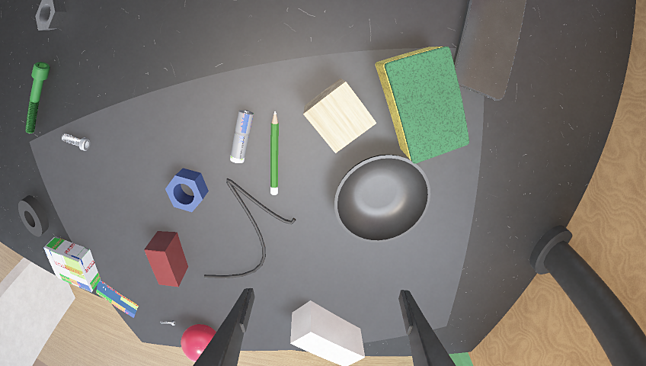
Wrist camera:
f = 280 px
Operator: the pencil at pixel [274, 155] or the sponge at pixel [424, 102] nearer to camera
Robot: The sponge.
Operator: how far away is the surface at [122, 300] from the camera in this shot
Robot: 0.371 m.
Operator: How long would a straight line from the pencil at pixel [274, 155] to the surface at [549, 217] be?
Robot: 0.408 m.
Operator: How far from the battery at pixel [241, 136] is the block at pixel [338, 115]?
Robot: 0.094 m.
